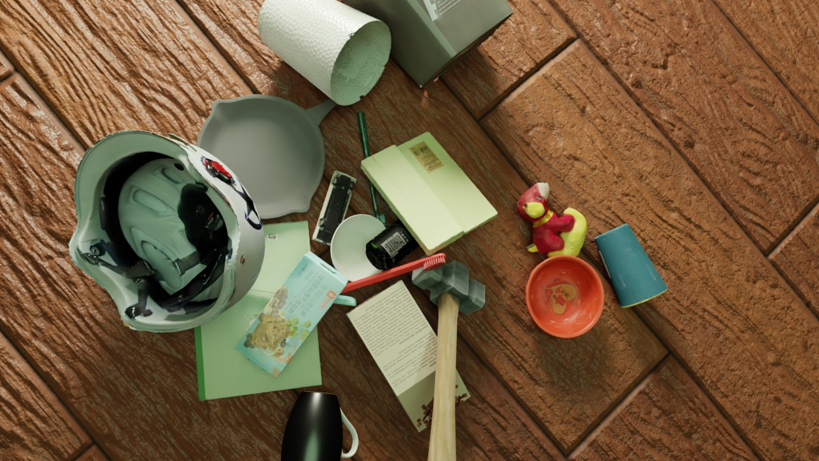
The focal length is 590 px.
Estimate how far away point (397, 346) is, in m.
0.85
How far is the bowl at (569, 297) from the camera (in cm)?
93.9
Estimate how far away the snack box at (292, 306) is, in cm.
84.5
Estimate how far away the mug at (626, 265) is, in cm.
95.0
